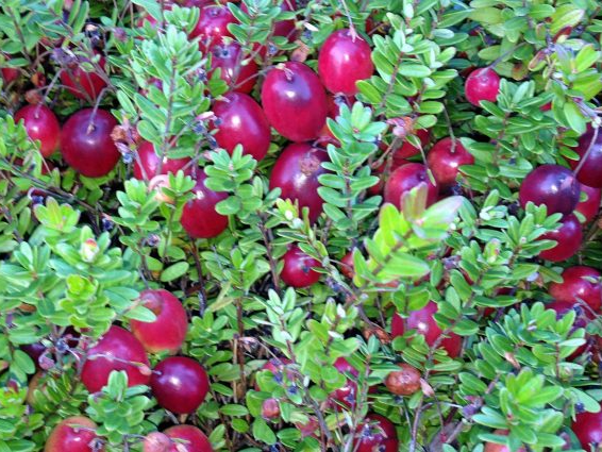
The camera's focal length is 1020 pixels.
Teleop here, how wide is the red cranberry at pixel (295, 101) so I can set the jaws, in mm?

Best guess: 14 millimetres.

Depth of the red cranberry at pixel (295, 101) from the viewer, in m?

About 0.221 metres from the camera.

